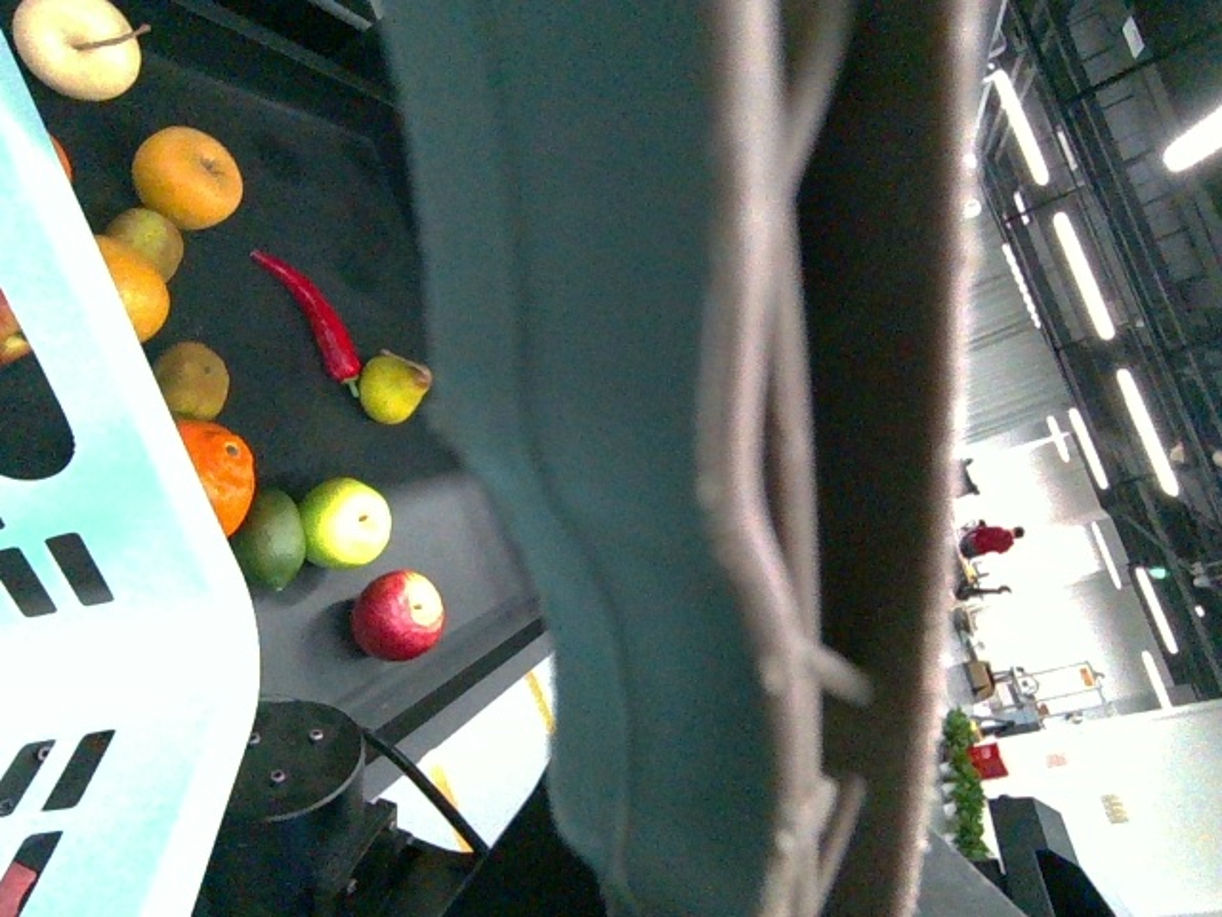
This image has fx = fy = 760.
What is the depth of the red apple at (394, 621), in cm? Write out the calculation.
Real size ~ 8.0 cm
Edge pixels: (366, 650), (432, 584)
Apparent size = sqrt((432 - 366)**2 + (650 - 584)**2) = 93 px
Distance = focal length * real size / apparent size = 760 * 8.0 / 93 = 65.4 cm
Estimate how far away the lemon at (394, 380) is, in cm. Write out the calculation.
Real size ~ 6.7 cm
Edge pixels: (376, 418), (405, 360)
Apparent size = sqrt((405 - 376)**2 + (418 - 360)**2) = 65 px
Distance = focal length * real size / apparent size = 760 * 6.7 / 65 = 78.3 cm
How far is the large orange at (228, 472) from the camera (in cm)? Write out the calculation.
Real size ~ 6.9 cm
Edge pixels: (205, 422), (247, 512)
Apparent size = sqrt((247 - 205)**2 + (512 - 422)**2) = 99 px
Distance = focal length * real size / apparent size = 760 * 6.9 / 99 = 53.0 cm
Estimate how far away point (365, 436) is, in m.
0.784
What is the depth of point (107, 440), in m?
0.209
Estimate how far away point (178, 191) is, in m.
0.616
